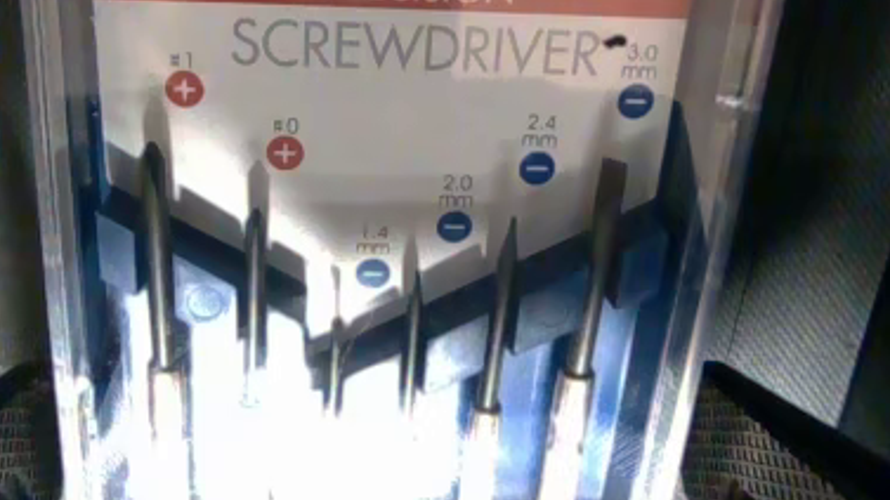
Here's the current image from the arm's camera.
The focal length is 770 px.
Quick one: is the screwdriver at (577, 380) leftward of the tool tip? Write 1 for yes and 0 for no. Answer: 0
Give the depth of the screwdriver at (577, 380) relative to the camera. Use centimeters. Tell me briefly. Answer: Relative to the camera, the screwdriver at (577, 380) sits at a depth of 9.7 centimeters.
